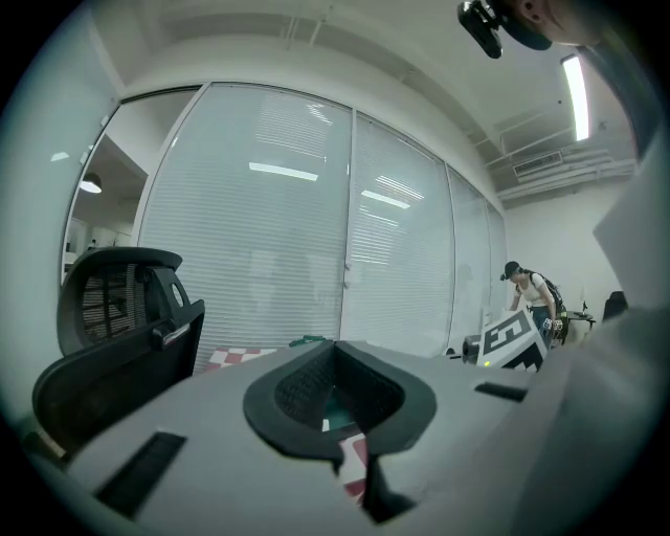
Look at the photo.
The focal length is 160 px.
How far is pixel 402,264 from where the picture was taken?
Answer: ~98.5cm
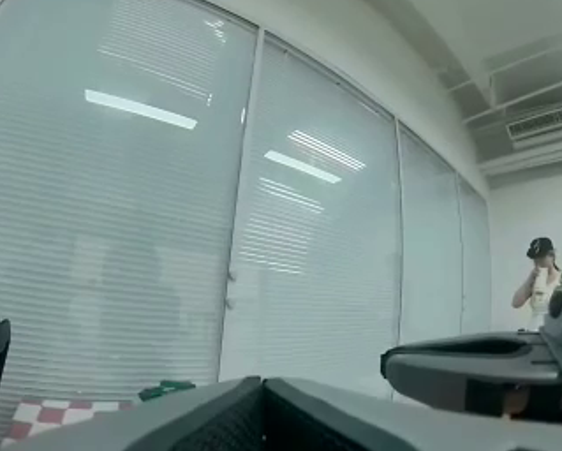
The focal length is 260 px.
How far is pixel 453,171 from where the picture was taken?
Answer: ~242.7cm
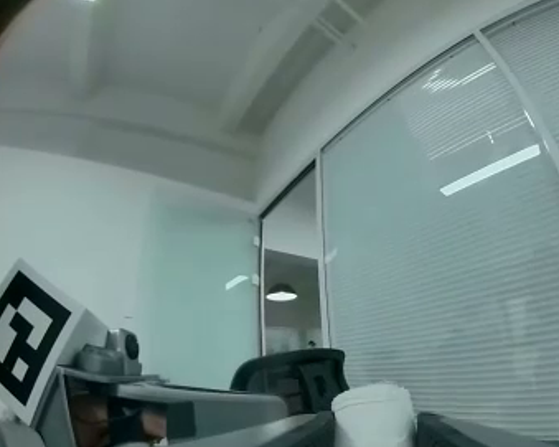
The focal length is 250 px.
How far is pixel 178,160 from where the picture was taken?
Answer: ~233.7cm
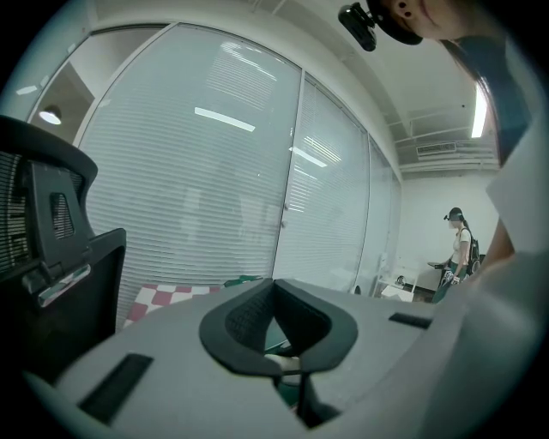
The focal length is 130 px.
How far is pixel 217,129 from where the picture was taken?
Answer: ~48.9cm
